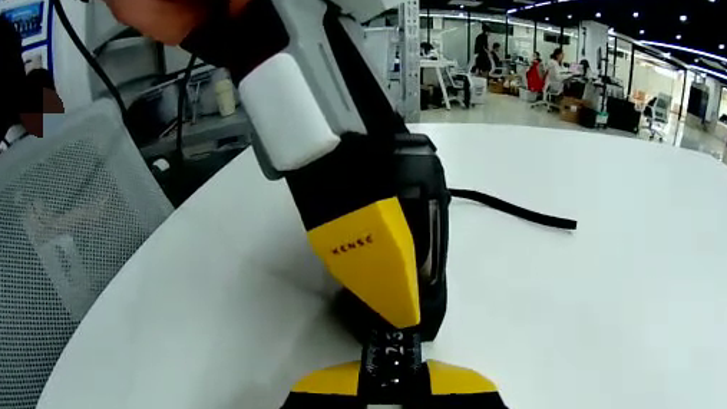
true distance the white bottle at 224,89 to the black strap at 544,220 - 1243 mm
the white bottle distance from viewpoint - 996 mm
